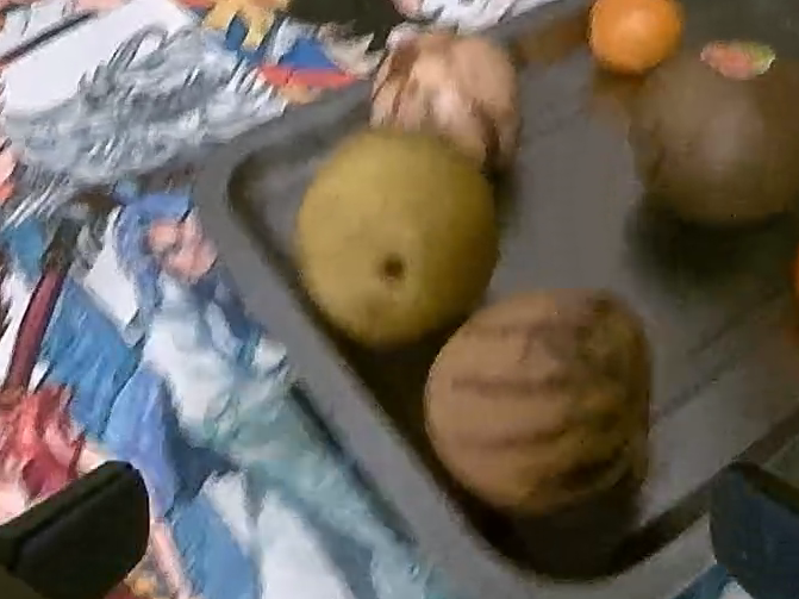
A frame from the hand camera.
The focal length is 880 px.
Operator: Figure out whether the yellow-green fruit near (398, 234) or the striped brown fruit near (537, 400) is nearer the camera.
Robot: The striped brown fruit
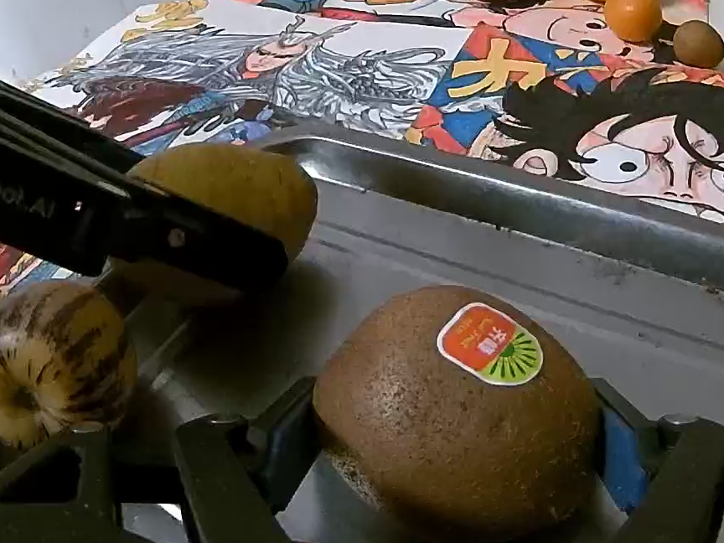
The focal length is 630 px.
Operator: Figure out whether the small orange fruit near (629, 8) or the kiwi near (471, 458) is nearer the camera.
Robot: The kiwi
